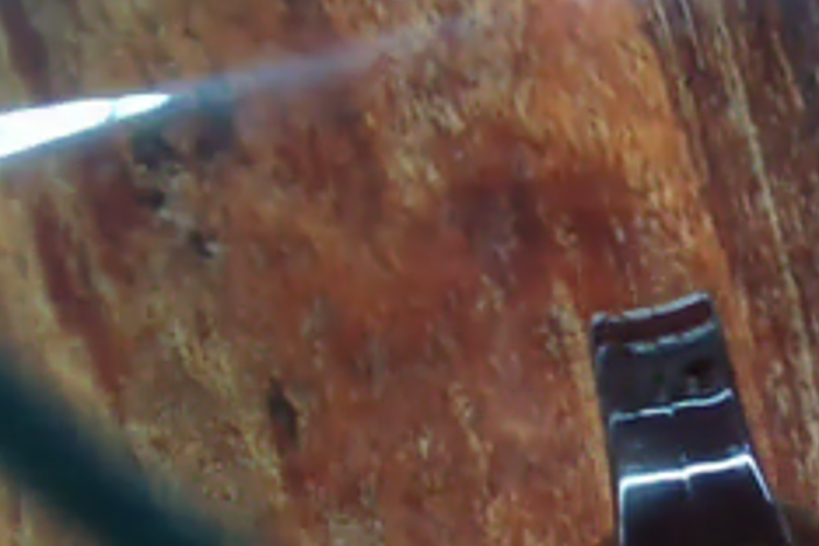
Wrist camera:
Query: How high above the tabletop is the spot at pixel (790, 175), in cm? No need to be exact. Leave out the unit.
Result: 0
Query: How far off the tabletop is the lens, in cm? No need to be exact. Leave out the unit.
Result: 47
